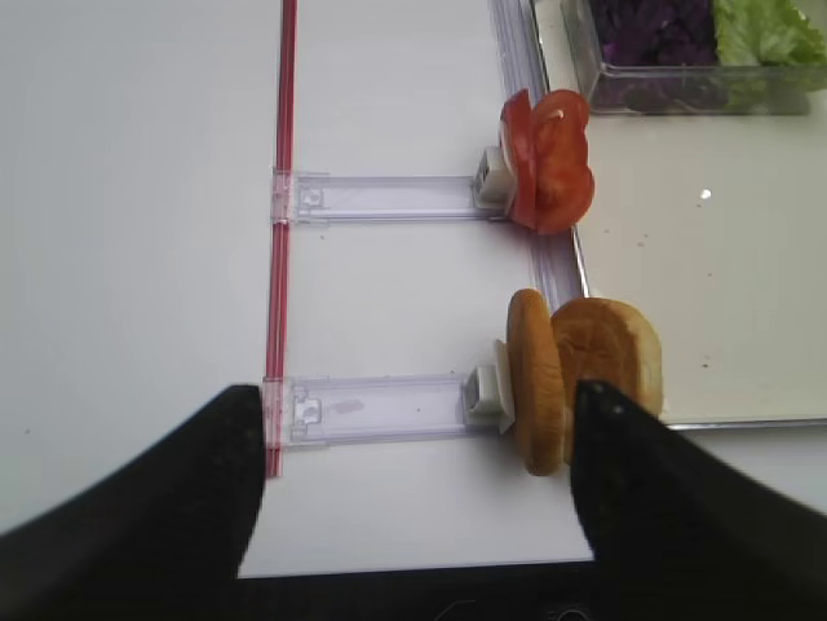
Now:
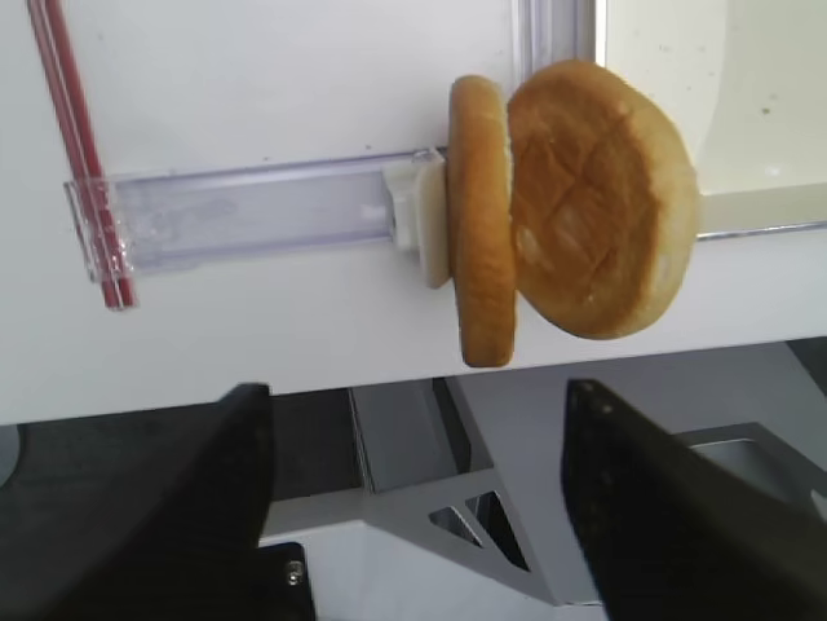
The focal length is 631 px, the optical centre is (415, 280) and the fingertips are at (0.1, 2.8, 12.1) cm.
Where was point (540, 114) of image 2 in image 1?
[561, 330]
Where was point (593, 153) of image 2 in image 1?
[594, 331]
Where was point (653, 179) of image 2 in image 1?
[628, 324]
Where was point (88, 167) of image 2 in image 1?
[277, 372]
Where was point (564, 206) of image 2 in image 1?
[583, 372]
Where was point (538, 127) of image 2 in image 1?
[560, 337]
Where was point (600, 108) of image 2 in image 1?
[592, 305]
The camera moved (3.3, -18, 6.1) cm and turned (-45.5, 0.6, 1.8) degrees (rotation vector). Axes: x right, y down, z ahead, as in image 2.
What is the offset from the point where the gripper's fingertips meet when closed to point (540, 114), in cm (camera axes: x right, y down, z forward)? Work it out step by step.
Match in image 1: (561, 330)
Lens distortion: small
Without the rotation = (561, 330) rotated by (45.5, -0.6, -1.8) degrees = (592, -274)
Disparity in y = -274 − 114 = -388 px
Pixels from centre = -274 − 280 = -554 px
Depth = (focal length × move down − pixels from centre × move ahead) / disparity = (631 × (-18) − (-554) × 6.1) / (-388) = (-11358 − (-3379.4)) / (-388) = -7978.6 / (-388) = 20.6 cm
Right of the camera = (x − centre x) × depth / focal length = (540 − 415) × 20.6 / 631 = 4.1 cm
Down from the camera = (y − centre y) × depth / focal length = (114 − 280) × 20.6 / 631 = -5.4 cm
From the fingertips = (right, down, depth) − fingertips = (4.1, -5.4, 20.6) − (0.1, 2.8, 12.1) = (4.0, -8.2, 8.5) cm
Between the fingers? no
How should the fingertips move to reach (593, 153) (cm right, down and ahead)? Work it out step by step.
Match in image 1: (594, 331)
Lens distortion: small
Without the rotation = (594, 331) rotated by (45.5, -0.6, -1.8) degrees = (635, -274)
Disparity in y = -274 − 153 = -427 px
Pixels from centre = -274 − 280 = -554 px
Depth = (focal length × move down − pixels from centre × move ahead) / disparity = (631 × (-18) − (-554) × 6.1) / (-427) = (-11358 − (-3379.4)) / (-427) = -7978.6 / (-427) = 18.7 cm
Right of the camera = (x − centre x) × depth / focal length = (593 − 415) × 18.7 / 631 = 5.3 cm
Down from the camera = (y − centre y) × depth / focal length = (153 − 280) × 18.7 / 631 = -3.8 cm
From the fingertips = (right, down, depth) − fingertips = (5.3, -3.8, 18.7) − (0.1, 2.8, 12.1) = (5.2, -6.6, 6.6) cm
Between the fingers? no
